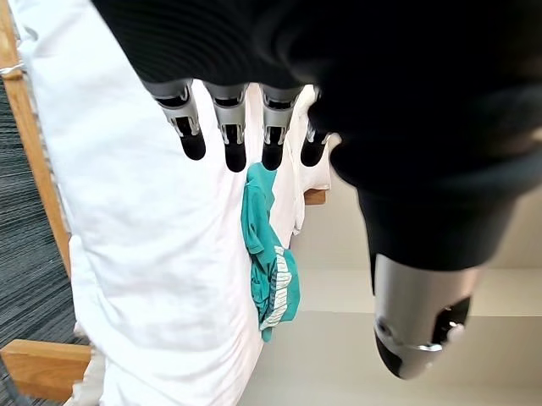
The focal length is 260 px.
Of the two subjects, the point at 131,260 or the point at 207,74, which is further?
the point at 131,260

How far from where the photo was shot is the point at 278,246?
556mm

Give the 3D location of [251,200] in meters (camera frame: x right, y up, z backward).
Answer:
(-0.045, 0.034, -0.476)

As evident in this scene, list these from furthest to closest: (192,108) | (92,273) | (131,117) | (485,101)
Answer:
(92,273)
(131,117)
(192,108)
(485,101)

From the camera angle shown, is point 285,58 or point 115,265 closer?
point 285,58

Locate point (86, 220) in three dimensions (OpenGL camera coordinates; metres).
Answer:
(-0.255, -0.002, -0.362)

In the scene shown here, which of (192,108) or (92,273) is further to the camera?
(92,273)

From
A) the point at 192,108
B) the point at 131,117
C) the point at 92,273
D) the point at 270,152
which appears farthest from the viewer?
the point at 92,273

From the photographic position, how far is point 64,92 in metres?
0.299

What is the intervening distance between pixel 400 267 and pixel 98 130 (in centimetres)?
35.7

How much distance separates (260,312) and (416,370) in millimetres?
475

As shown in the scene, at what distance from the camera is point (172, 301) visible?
401 mm

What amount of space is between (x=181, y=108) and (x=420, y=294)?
12.4cm

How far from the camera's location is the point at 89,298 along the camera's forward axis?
398 mm

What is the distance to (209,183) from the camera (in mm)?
369

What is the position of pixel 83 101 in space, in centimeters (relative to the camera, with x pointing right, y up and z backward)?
(-21.7, 13.1, -30.2)

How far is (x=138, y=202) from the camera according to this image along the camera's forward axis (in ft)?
1.135

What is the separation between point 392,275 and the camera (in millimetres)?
85

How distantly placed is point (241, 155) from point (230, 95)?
0.196 ft

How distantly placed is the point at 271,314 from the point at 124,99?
1.484 ft

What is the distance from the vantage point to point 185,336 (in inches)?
16.39

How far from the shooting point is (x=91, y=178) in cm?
33.4

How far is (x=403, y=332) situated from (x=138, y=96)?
13.32 inches
